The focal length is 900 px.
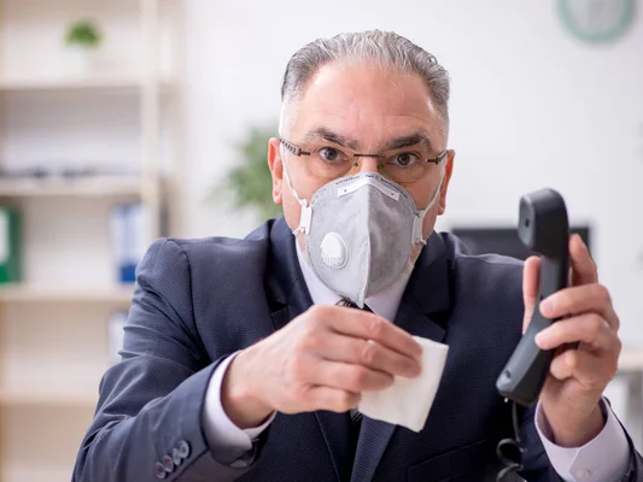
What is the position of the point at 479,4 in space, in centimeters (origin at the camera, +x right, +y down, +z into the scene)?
(74, -111, 424)

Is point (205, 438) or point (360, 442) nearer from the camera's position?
point (205, 438)

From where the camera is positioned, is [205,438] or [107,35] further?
[107,35]

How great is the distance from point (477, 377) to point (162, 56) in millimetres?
3331

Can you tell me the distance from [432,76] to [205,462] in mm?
677

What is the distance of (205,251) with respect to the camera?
1.46 metres

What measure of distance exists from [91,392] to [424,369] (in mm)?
3406

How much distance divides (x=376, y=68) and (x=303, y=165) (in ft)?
0.60

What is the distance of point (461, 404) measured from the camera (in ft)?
4.44

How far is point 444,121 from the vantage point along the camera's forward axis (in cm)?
140

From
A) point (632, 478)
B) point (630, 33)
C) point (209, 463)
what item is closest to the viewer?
point (209, 463)

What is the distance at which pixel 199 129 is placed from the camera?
14.2 ft

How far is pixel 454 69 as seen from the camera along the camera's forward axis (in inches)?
166

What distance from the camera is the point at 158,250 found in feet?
4.81

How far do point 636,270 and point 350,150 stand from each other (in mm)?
3269

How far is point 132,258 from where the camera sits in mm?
4051

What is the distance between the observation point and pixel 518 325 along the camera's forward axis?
141cm

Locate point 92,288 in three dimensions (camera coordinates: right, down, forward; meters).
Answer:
(-1.11, 0.23, 4.34)

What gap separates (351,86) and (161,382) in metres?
0.50

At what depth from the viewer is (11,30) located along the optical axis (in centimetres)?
440

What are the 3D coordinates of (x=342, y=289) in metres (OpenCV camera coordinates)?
(0.03, 0.07, 1.29)

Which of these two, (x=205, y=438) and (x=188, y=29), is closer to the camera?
(x=205, y=438)

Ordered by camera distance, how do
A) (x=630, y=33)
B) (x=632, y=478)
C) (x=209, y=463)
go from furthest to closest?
(x=630, y=33)
(x=632, y=478)
(x=209, y=463)
